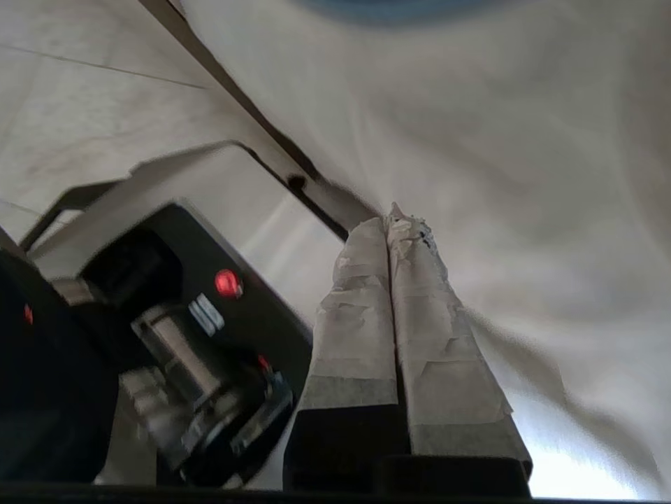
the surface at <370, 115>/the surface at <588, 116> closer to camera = the surface at <588, 116>
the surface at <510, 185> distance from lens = 20.4 cm
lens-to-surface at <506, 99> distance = 21.0 cm
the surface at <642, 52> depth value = 18.9 cm
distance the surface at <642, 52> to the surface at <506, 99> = 5.8 cm
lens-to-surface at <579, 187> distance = 19.0 cm
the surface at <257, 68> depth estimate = 26.9 cm
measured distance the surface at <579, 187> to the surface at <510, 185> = 2.9 cm
